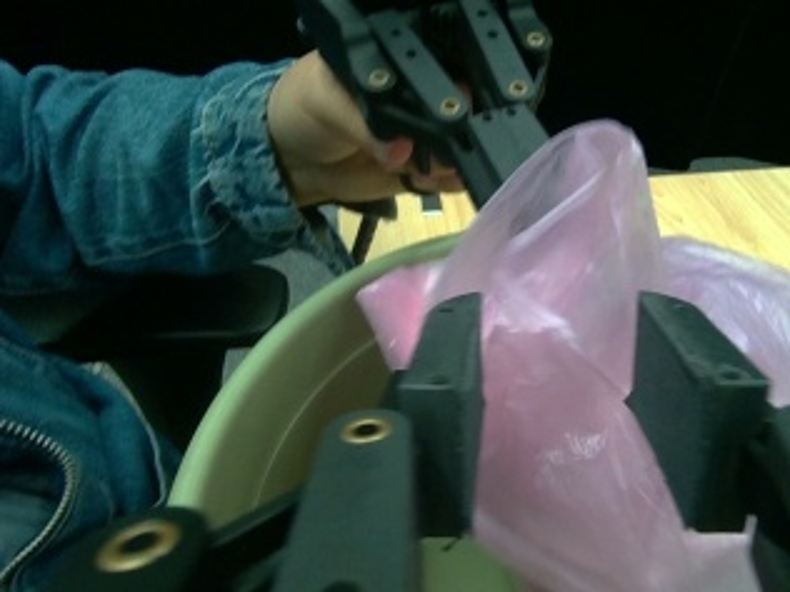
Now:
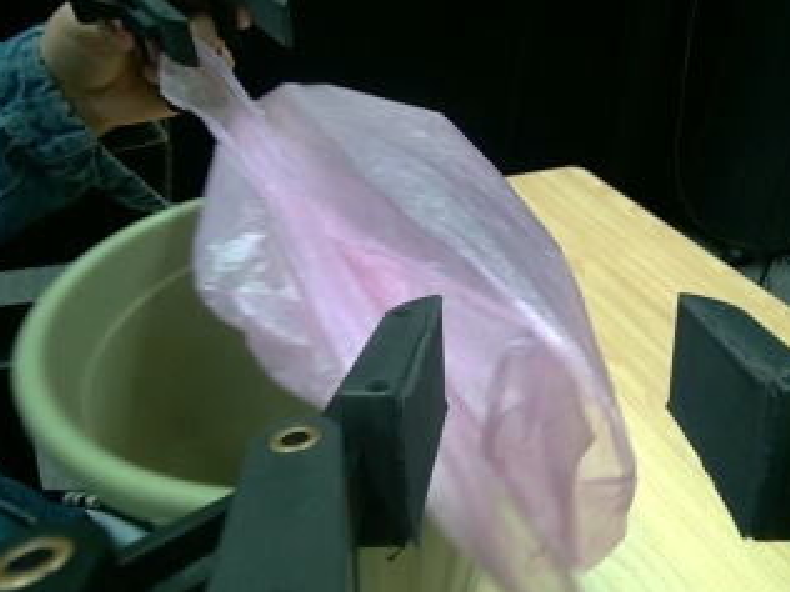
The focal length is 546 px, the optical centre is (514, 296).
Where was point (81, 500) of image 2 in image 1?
hidden
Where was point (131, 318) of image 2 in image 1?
[302, 415]
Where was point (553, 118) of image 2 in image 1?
[772, 82]
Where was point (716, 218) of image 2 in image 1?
out of view
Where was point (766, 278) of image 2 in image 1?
out of view
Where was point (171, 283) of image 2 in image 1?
[354, 359]
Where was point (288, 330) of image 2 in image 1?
out of view
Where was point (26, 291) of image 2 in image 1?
hidden
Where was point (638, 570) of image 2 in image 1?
out of view
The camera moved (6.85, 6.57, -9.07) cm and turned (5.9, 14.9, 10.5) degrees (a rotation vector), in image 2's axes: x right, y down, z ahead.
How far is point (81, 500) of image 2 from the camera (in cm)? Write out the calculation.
In image 1: hidden, so can't triangulate
Depth by eye ≈ 39.1 cm
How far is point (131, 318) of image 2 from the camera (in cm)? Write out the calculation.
In image 1: (302, 415)
Lens distortion: small
Corrected for the turn = (302, 415) rotated by (-5.9, -14.9, -10.5) degrees = (143, 557)
Disparity in y = 557 − 318 = 239 px
Pixels from centre = 557 − 296 = 261 px
Depth = (focal length × move down − pixels from centre × move ahead) / disparity = (546 × 6.57 − 261 × (-9.07)) / 239 = (3587.22 − (-2367.27)) / 239 = 5954.49 / 239 = 24.9 cm
